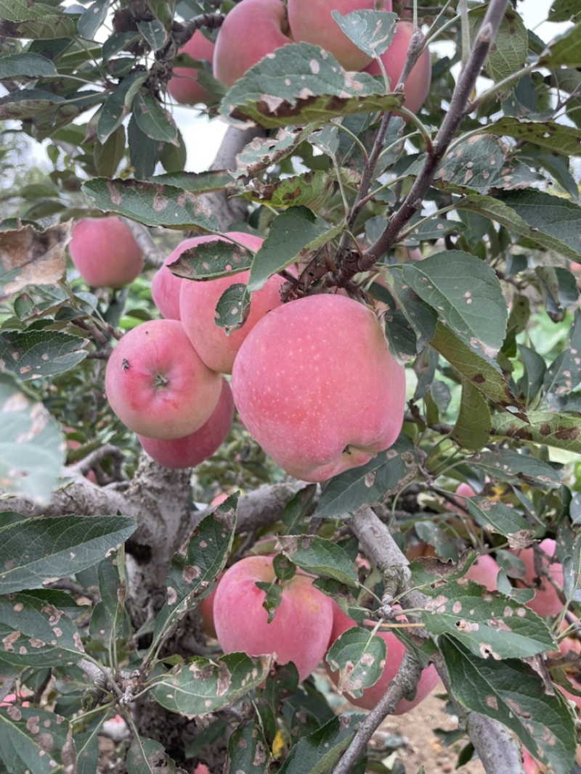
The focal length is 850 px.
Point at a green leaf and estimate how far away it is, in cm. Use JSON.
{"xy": [302, 90], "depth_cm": 40.9}
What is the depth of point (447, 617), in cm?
49.3
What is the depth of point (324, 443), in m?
0.544
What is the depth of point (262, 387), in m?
0.542
